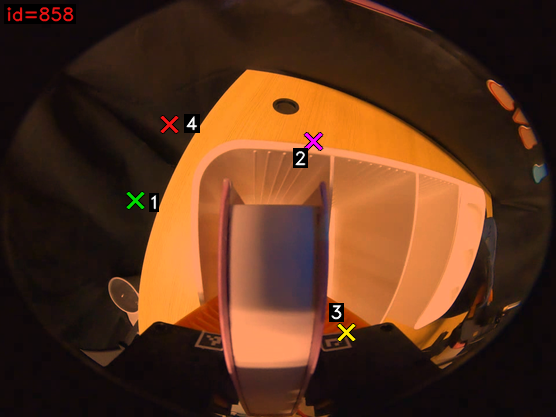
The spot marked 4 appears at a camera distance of 0.376 m.
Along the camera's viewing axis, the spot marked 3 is 0.069 m out.
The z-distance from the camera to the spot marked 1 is 0.488 m.
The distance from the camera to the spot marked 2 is 0.307 m.
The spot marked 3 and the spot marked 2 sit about 0.317 m from each other.
